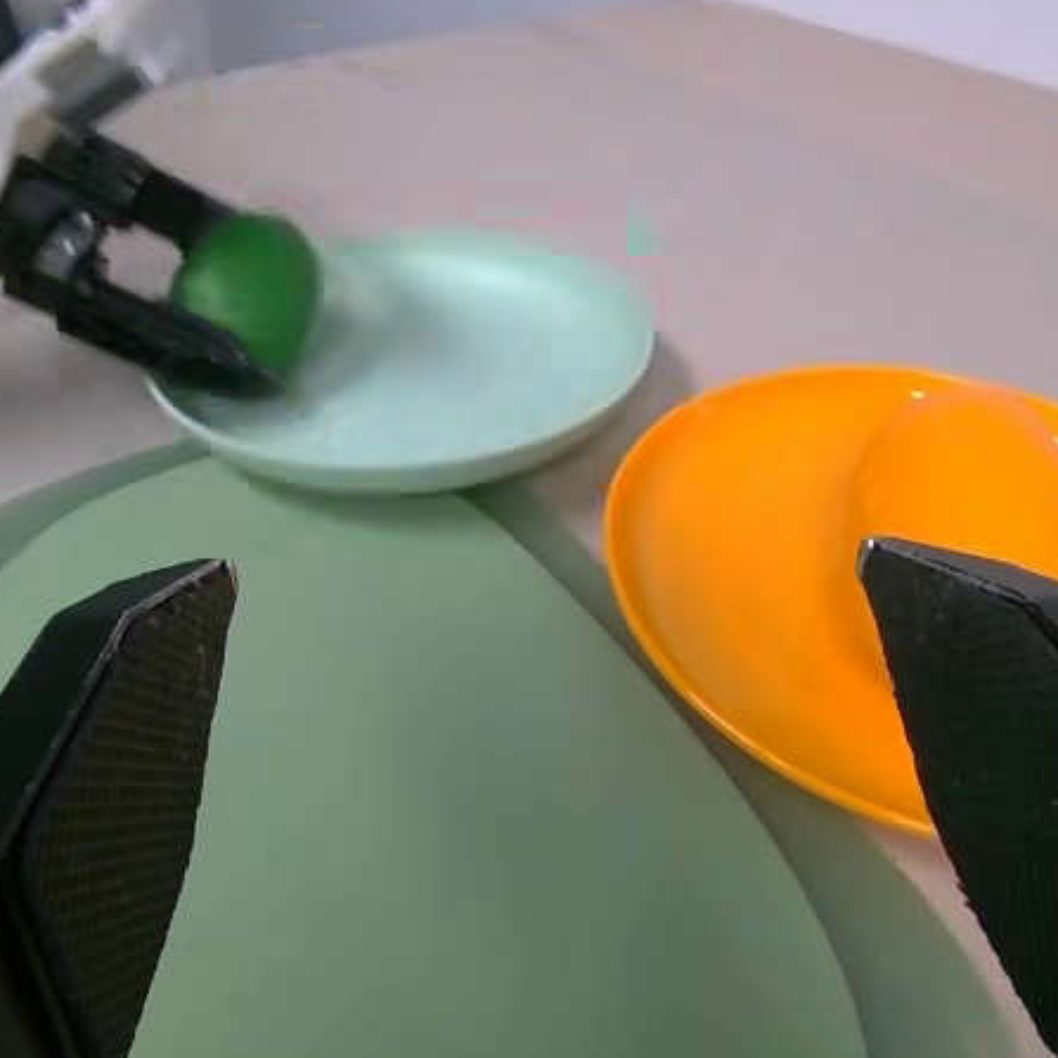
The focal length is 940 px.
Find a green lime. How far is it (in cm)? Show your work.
Pixel: (252, 278)
Endpoints: (200, 239), (313, 321)
Apparent size = √((313 - 200)² + (321 - 239)²) = 140 px
Physical size ≈ 5.0 cm
Depth = focal length × physical size / apparent size = 940 × 5.0 / 140 = 33.6 cm
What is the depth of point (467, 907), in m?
0.206
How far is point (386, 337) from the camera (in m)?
0.396
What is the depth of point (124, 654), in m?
0.072
